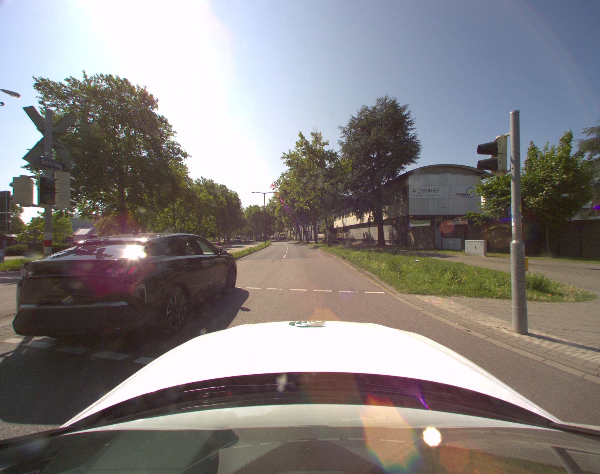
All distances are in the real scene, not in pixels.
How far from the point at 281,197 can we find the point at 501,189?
26434 mm

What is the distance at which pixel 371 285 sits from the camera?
6532 mm

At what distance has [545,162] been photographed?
45.5 feet

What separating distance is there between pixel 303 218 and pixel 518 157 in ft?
141

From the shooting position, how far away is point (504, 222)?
1576cm

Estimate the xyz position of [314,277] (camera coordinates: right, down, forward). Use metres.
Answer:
(0.39, 1.51, 8.13)

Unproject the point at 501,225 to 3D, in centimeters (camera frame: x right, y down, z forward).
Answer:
(1364, -70, 1548)

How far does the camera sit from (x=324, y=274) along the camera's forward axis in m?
8.60

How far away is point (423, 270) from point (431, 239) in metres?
17.9

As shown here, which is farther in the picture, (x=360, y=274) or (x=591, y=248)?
(x=591, y=248)

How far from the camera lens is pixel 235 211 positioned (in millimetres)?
63382

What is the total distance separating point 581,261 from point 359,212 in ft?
63.6

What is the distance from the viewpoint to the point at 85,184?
19.0 metres

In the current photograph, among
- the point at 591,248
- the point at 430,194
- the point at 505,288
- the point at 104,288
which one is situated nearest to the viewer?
the point at 104,288

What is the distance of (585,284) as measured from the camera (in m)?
6.78

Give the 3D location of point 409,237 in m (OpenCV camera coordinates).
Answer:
(12.87, 0.19, 27.33)

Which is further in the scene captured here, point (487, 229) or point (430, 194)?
point (430, 194)

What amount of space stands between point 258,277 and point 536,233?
718 inches

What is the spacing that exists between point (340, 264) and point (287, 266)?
2755 mm

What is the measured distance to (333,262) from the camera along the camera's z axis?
40.8ft

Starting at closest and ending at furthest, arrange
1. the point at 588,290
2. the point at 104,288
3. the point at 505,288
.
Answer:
the point at 104,288 < the point at 505,288 < the point at 588,290

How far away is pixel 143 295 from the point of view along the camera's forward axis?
2854mm

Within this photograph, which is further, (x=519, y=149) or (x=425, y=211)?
(x=425, y=211)
